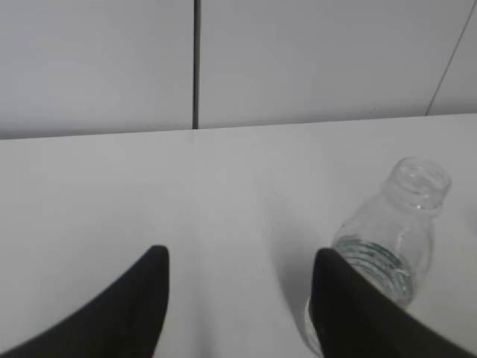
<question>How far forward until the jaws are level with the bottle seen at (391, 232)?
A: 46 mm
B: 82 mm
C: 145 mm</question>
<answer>B: 82 mm</answer>
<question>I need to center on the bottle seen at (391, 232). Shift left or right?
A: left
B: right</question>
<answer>B: right</answer>
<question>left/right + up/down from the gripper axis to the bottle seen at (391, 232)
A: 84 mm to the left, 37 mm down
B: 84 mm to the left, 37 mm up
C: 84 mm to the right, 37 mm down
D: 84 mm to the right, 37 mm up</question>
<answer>C: 84 mm to the right, 37 mm down</answer>
